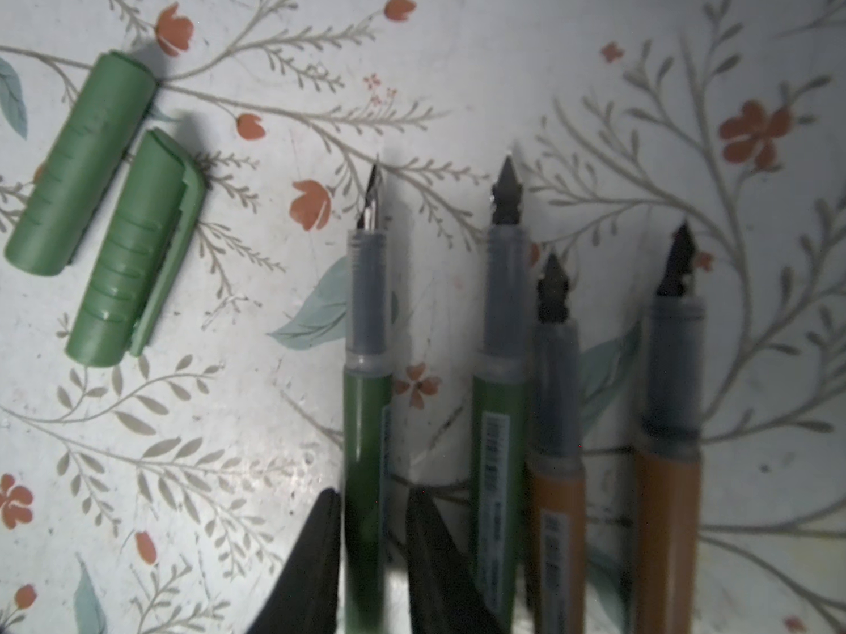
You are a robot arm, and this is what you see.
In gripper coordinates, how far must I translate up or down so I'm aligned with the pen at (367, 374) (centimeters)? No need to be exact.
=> 3 cm up
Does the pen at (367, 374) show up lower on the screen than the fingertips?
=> no
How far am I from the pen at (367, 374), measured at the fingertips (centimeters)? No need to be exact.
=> 4 cm
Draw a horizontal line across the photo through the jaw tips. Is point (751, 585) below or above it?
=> below
